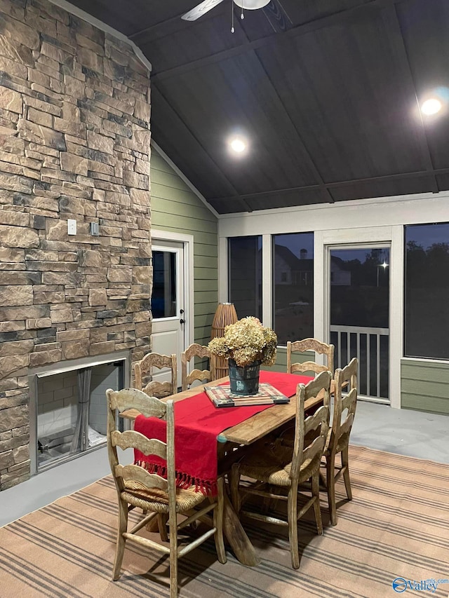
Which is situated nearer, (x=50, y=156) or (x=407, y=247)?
(x=50, y=156)

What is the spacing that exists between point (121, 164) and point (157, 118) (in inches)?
49.5

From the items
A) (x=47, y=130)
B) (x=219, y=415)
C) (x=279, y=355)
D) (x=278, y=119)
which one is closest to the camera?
(x=219, y=415)

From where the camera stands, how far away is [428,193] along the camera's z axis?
4.96 meters

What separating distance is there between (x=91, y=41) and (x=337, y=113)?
231 cm

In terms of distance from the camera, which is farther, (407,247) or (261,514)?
(407,247)

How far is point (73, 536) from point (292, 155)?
4.16 metres

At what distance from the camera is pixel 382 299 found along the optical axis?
538cm

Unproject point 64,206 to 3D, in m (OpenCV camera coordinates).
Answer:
(-1.29, -0.74, 3.69)

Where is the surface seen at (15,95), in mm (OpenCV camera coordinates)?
(-1513, -1474, 3330)

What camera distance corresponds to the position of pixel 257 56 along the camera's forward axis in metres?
4.14

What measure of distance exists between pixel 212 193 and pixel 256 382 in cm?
361

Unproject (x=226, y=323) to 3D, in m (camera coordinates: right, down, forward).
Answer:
(0.02, 0.31, 5.76)

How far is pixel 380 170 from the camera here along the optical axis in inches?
194

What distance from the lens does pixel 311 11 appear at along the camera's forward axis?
3.63 m

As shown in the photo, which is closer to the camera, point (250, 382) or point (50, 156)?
point (250, 382)

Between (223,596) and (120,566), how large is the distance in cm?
54

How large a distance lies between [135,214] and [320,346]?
2.10 m

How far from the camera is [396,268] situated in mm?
5191

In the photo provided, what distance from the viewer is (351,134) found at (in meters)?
4.62

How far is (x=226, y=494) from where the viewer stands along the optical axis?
2.66 meters

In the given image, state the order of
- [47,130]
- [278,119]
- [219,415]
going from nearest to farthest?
1. [219,415]
2. [47,130]
3. [278,119]

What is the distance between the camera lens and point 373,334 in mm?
5469
